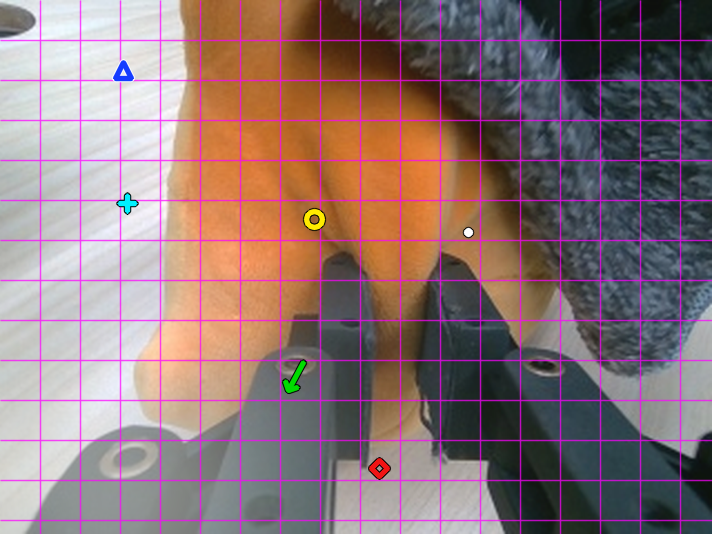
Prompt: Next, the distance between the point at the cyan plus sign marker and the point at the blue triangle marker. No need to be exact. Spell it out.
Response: one hundred nineteen millimetres

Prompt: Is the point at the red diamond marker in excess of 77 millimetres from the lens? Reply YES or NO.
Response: YES

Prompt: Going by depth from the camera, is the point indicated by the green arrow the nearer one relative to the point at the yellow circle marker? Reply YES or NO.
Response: YES

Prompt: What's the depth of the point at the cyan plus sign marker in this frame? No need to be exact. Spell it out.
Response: two hundred fourteen millimetres

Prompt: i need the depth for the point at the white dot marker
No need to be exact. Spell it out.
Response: one hundred four millimetres

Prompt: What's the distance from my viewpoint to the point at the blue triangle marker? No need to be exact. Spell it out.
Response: two hundred eighty-four millimetres

